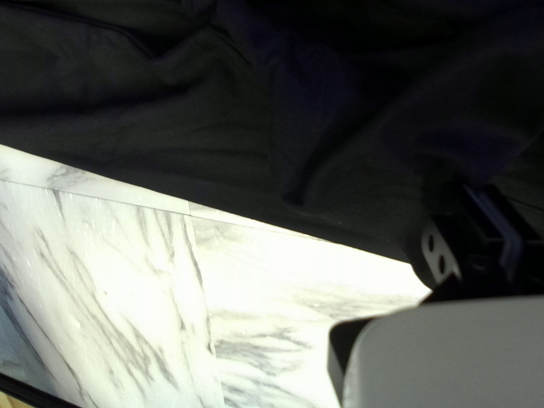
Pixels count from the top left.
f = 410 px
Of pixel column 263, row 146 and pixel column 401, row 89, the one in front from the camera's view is pixel column 401, row 89.
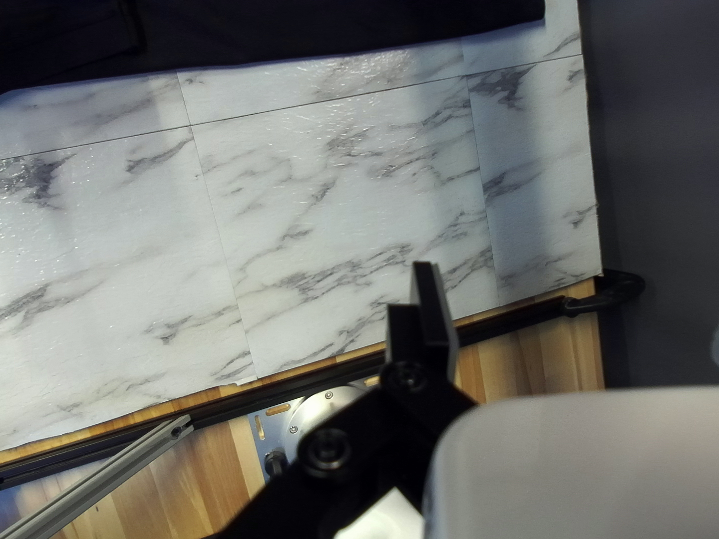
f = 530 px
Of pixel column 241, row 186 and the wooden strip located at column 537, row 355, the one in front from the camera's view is pixel column 241, row 186.
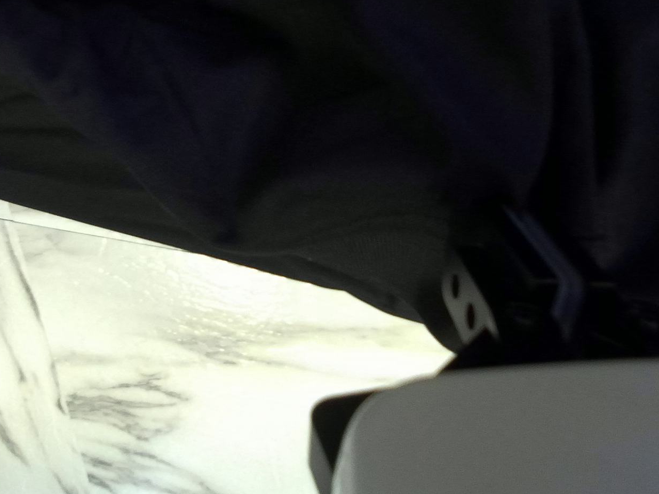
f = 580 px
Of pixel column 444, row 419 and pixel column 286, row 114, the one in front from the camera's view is pixel column 444, row 419.
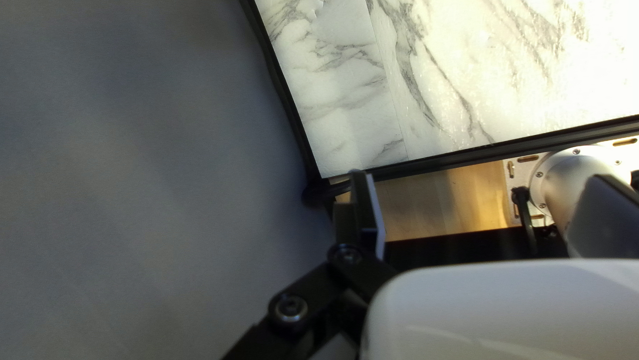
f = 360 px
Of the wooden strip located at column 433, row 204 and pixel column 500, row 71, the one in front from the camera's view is pixel column 500, row 71.
